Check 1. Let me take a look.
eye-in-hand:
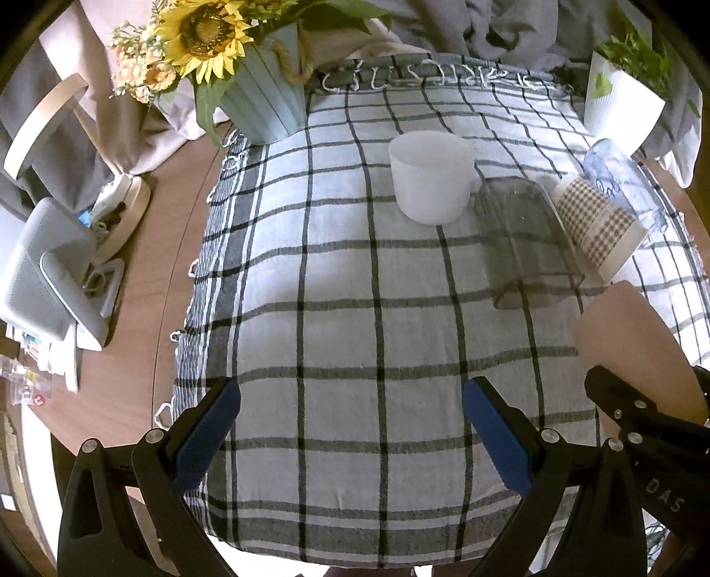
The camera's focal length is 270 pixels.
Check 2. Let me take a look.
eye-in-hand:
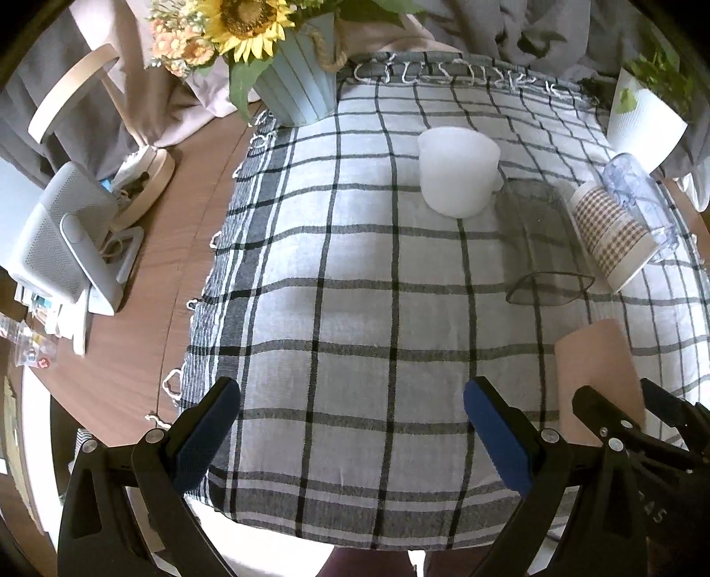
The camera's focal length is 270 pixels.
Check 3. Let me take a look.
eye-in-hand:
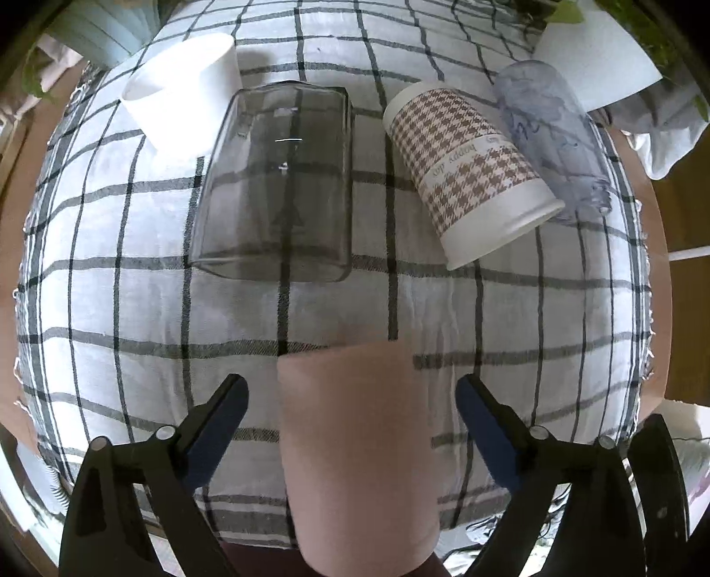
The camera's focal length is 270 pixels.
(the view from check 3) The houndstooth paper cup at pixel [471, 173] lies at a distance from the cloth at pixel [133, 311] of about 7.8 in.
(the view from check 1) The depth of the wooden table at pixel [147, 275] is 11.0 in.
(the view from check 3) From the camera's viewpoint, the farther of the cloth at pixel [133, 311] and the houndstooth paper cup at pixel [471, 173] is the cloth.
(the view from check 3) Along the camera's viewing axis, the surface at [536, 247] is 6.4 in out.
